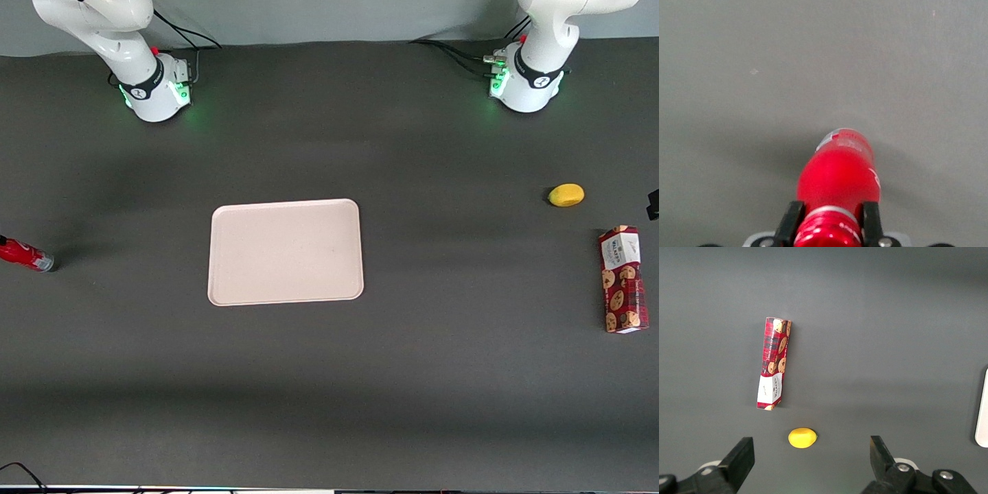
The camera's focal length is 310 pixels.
(1) Compare the depth of the spot at pixel (x=670, y=28) and the spot at pixel (x=973, y=61); which is closer to the camera?
A) the spot at pixel (x=670, y=28)
B) the spot at pixel (x=973, y=61)
Solution: B
(2) What's the camera depth reading for the spot at pixel (x=875, y=78)?
A) 8.3 inches
B) 12.3 inches
Solution: B
(3) Camera distance of the spot at pixel (x=744, y=239)?
A) 14.1 inches
B) 23.7 inches
Solution: A
(4) For this image, determine the depth of the spot at pixel (x=823, y=54).
A) 12.5 inches
B) 7.2 inches
C) 38.1 inches
D) 21.9 inches
Solution: A
